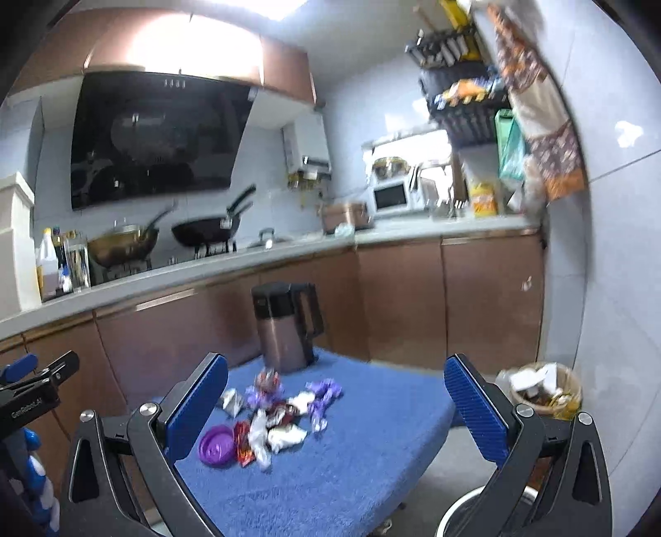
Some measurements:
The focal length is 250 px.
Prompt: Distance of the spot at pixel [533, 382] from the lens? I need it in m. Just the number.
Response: 0.579

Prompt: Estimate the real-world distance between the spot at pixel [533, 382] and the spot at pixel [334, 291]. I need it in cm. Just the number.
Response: 90.6

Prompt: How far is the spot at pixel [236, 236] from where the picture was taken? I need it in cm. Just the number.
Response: 137.6

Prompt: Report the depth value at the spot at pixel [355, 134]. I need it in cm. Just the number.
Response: 171.3

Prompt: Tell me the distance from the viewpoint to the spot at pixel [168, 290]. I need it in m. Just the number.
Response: 0.597

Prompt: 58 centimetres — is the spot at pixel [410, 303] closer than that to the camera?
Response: nope

